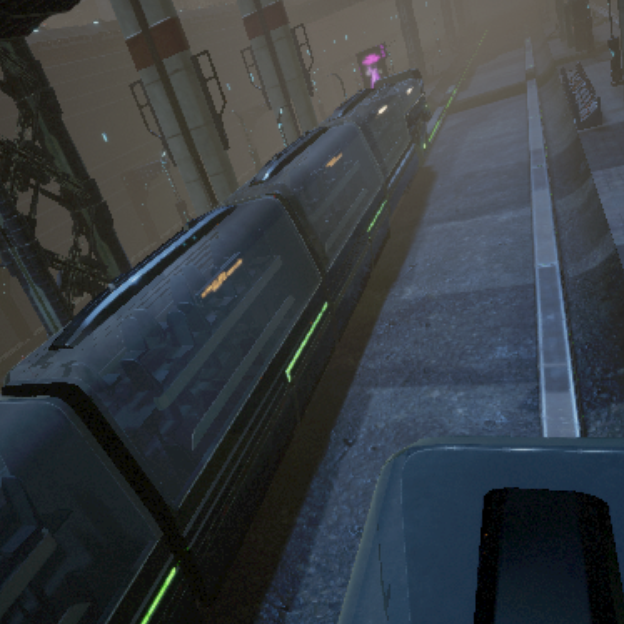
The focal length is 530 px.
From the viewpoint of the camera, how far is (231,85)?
47.4 metres

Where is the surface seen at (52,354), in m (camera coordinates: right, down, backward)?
(-11.36, 1.84, -21.98)

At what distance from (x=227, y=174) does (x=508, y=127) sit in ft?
76.3

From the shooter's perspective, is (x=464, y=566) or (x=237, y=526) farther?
(x=237, y=526)

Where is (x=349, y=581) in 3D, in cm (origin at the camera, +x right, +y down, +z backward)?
(62, 495, -1015)

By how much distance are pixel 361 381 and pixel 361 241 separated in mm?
5077

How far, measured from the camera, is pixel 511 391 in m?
13.6

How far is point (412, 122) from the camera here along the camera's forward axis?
27726mm

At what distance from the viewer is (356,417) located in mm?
14285

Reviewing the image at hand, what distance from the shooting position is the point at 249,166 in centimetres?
4897

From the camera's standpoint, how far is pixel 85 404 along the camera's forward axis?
742 centimetres

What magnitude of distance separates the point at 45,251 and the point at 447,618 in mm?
10762

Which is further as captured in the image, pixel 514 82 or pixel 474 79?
pixel 474 79

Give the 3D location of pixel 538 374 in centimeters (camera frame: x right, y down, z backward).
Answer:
(491, 137, -1277)

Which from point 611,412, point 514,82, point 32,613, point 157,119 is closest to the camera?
point 32,613

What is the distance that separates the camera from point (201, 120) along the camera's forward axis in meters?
18.9

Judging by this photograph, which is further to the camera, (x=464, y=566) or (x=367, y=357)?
(x=367, y=357)

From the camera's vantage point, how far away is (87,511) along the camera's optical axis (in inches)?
317

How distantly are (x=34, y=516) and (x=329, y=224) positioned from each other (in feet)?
54.7

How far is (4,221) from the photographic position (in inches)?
434

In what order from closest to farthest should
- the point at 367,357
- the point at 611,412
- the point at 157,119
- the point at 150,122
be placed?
the point at 611,412 < the point at 367,357 < the point at 157,119 < the point at 150,122

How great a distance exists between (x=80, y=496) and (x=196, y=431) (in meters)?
2.17

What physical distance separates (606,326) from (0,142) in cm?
1496
